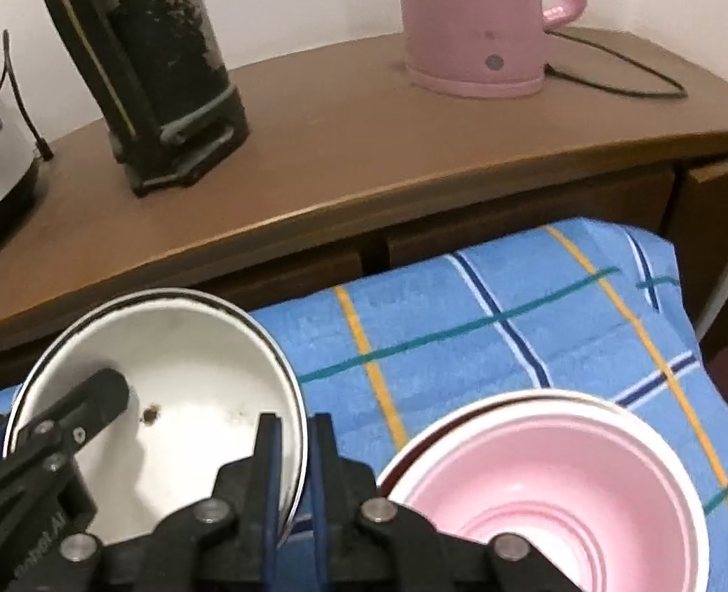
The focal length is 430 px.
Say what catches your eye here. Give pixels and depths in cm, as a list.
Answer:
- pink bowl [547,533]: 13.9 cm

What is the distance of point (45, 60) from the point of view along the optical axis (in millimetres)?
395

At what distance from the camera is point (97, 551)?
56 millimetres

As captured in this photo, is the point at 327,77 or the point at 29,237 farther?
the point at 327,77

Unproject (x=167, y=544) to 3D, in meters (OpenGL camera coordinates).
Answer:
(-0.033, -0.044, -0.061)

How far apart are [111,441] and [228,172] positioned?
0.217 meters

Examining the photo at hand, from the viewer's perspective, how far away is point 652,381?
0.198 meters

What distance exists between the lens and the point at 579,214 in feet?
1.071

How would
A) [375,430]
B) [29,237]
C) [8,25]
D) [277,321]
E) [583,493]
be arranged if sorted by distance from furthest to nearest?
[8,25] → [29,237] → [277,321] → [375,430] → [583,493]

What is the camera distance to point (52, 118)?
1.485 ft

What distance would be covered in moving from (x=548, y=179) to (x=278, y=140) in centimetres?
20.9

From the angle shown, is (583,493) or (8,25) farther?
(8,25)

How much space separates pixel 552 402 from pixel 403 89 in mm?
331

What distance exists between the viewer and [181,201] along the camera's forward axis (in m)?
0.278

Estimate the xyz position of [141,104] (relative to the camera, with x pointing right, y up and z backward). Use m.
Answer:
(-0.142, 0.132, -0.238)

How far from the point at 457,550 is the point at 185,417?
11.8 cm

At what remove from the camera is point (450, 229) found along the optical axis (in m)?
0.298

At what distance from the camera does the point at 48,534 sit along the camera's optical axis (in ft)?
0.218
